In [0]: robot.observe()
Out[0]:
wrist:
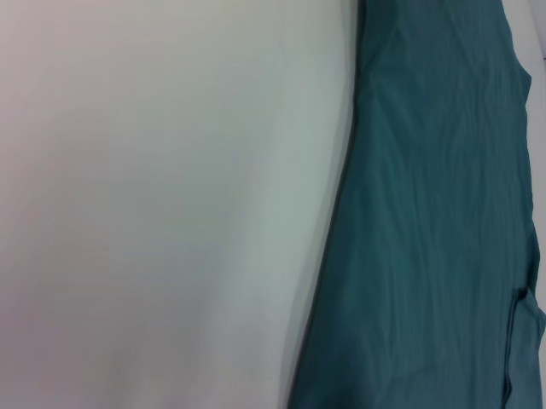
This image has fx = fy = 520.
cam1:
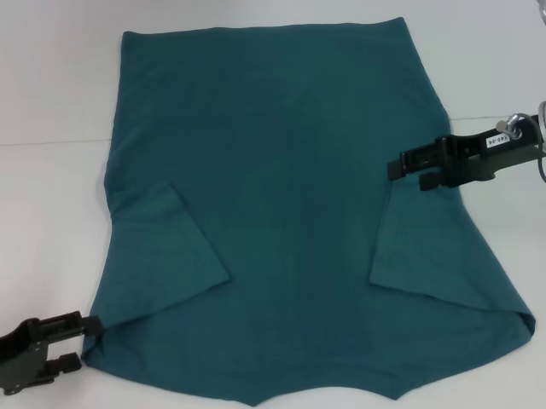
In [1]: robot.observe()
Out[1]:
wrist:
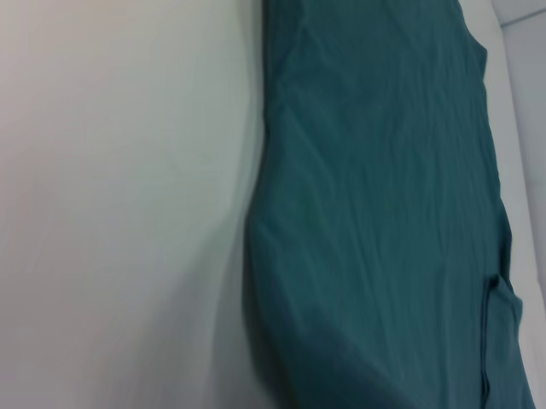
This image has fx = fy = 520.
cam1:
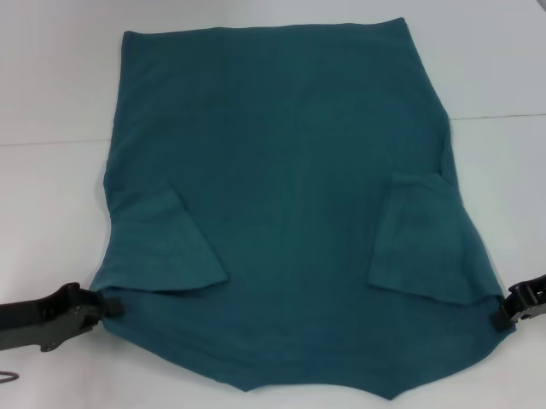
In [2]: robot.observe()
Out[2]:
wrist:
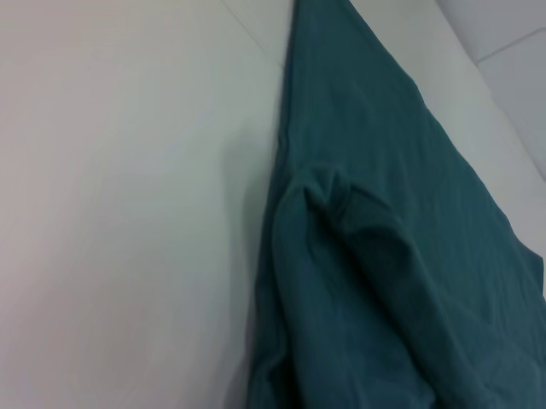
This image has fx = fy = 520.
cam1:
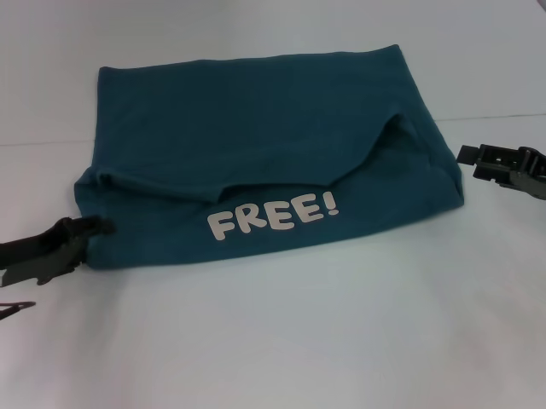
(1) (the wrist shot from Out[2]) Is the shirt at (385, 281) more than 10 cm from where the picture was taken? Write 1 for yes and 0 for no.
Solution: 1
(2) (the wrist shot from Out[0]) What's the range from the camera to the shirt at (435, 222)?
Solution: 36.1 cm
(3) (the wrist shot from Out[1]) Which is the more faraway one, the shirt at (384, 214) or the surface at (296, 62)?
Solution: the shirt at (384, 214)
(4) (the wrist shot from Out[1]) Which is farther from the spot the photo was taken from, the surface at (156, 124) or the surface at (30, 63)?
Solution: the surface at (156, 124)
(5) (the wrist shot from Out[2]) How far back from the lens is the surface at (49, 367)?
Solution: 14.7 cm
